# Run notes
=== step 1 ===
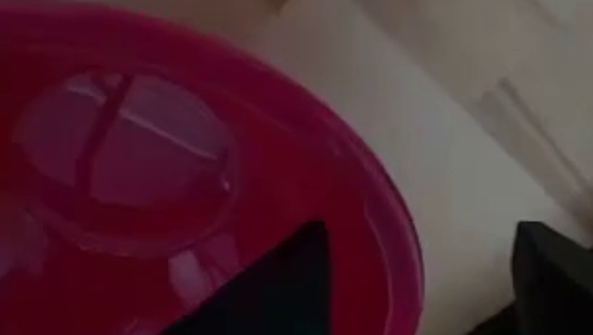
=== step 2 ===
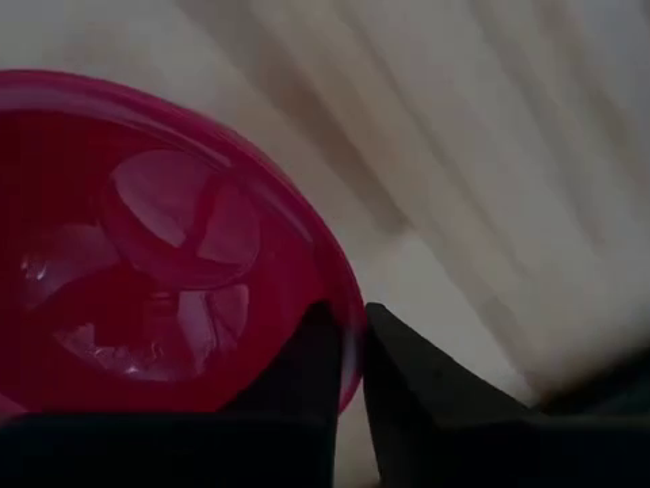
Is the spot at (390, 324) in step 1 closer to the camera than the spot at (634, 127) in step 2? Yes
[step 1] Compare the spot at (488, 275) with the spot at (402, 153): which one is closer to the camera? The spot at (402, 153)
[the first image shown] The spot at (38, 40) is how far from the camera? About 8.2 cm
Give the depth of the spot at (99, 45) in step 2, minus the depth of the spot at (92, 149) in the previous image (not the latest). 3.6 cm
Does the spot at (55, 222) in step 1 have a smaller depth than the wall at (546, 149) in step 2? Yes
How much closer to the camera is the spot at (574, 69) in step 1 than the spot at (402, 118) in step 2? 3.5 cm
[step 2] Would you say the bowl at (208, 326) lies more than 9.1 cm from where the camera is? Yes
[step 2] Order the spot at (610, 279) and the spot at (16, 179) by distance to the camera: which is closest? The spot at (16, 179)
